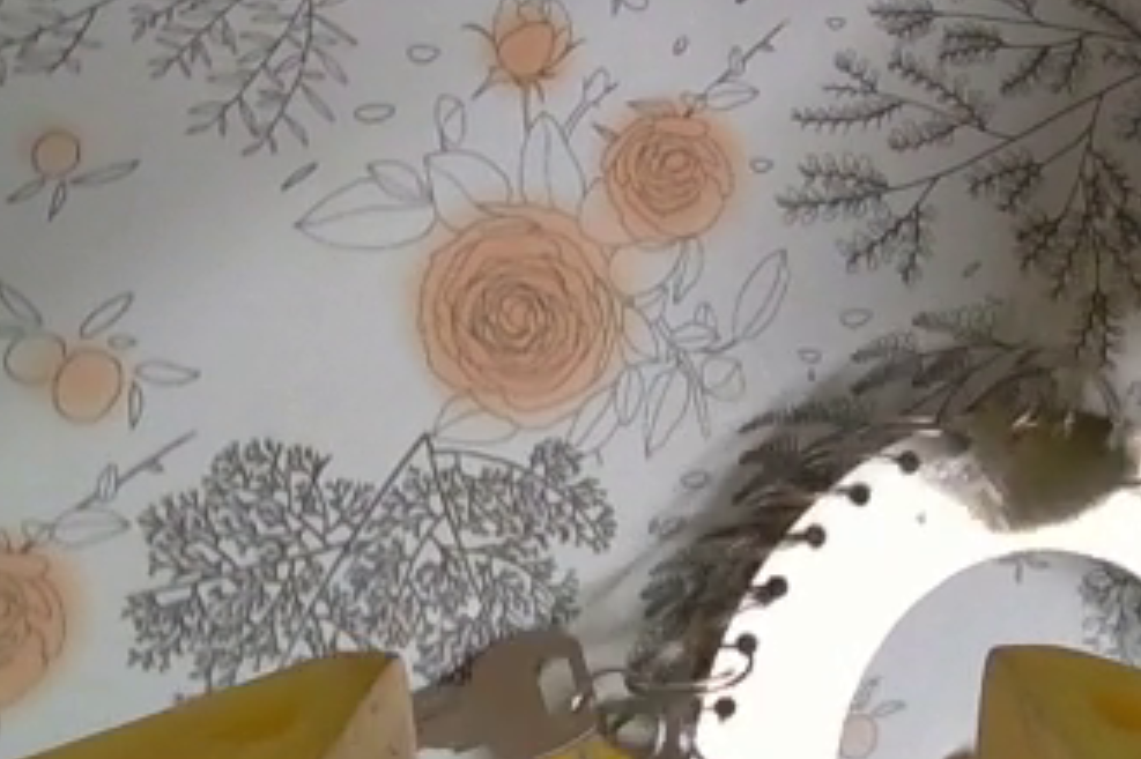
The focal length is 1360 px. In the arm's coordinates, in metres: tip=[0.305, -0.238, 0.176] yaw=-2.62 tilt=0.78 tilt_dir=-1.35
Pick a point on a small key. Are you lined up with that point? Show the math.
Small key: at (497, 715)
Going straight down, the gripper lands at: (446, 653)
Gap right in the picture ≈ 0.010 m
Gap up in the picture ≈ -0.011 m
Picture right, in the arm's axes = (cos(yaw), sin(yaw)) = (cos(-2.62), sin(-2.62)) = (-0.867, -0.498)
Picture up, in the arm's axes = (-sin(yaw), cos(yaw)) = (0.498, -0.867)
Move = gap right × picture right + gap up × picture up = 0.010 × (-0.867, -0.498) + (-0.011) × (0.498, -0.867) = (-0.014, 0.005) m
Target = tip + move = (0.305, -0.238) + (-0.014, 0.005) = (0.291, -0.233) m
Distance to move = √((-0.014)² + 0.005²) = 0.015 m
Lined up (within 0.02 m)? 0.015 < 0.02, so yes
